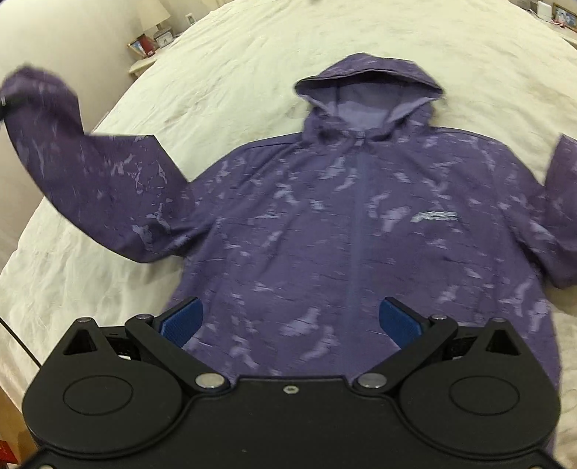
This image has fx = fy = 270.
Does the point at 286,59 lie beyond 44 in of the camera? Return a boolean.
false
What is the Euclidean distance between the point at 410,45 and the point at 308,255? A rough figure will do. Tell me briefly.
Close to 21 in.
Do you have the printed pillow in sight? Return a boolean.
false
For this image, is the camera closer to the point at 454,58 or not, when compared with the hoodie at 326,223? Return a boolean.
false
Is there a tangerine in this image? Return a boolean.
false
